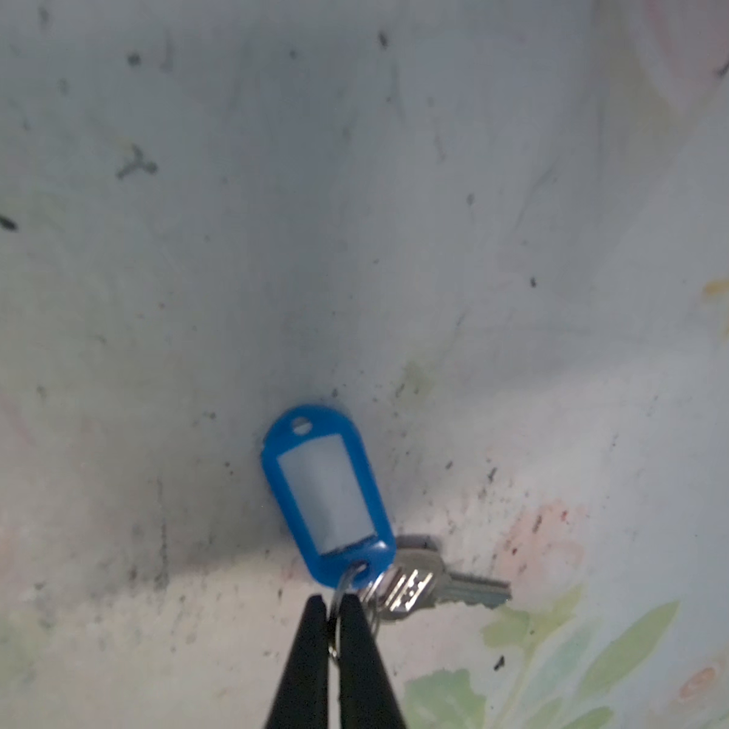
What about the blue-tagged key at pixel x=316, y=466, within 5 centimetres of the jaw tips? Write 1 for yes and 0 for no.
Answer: 1
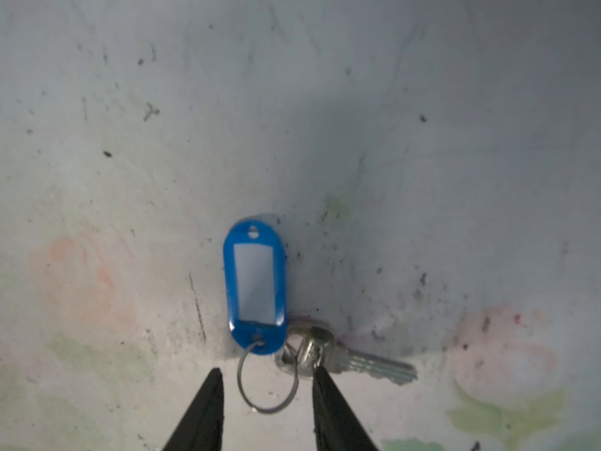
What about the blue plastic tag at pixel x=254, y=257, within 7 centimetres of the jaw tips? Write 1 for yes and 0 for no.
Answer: 1
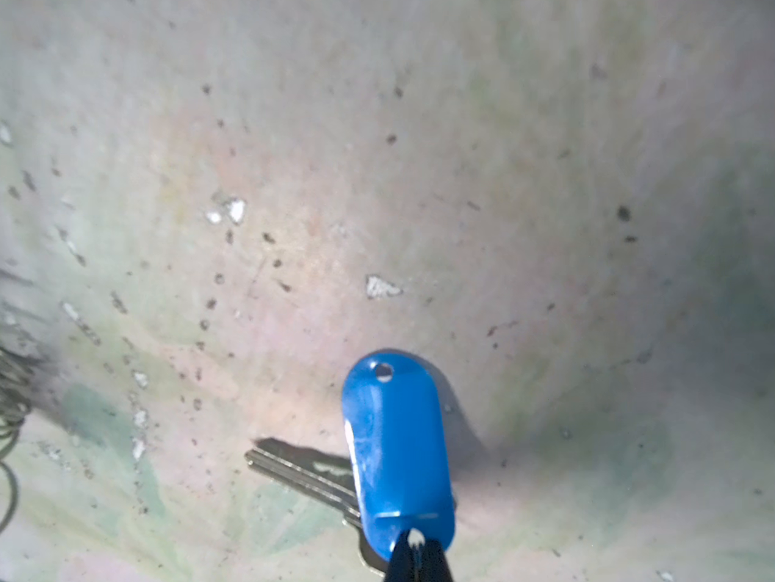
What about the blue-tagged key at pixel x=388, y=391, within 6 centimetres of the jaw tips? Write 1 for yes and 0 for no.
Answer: 1
